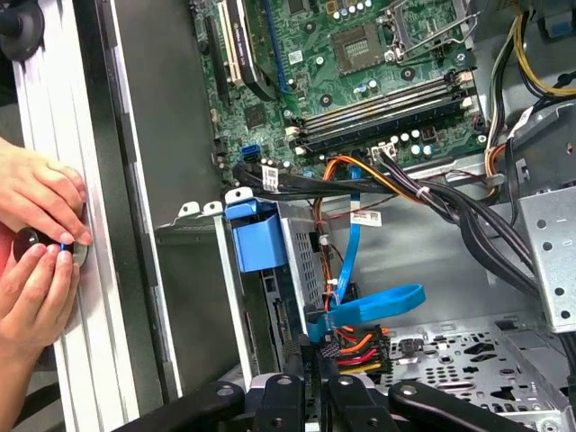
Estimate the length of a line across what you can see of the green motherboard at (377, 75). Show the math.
Real size ~ 25.2 cm
Endpoints: (207, 93), (473, 65)
Size in the image = sqrt((473 - 207)**2 + (93 - 65)**2) = 267 px
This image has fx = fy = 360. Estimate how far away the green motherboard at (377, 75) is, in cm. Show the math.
Depth = focal length * real size / size in the image = 360 * 25.2 / 267 = 34.0 cm
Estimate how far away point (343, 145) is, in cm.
32.0
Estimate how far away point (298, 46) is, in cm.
34.6
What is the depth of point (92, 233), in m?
0.442
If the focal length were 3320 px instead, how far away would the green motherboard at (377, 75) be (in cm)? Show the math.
Depth = focal length * real size / size in the image = 3320 * 25.2 / 267 = 313.3 cm
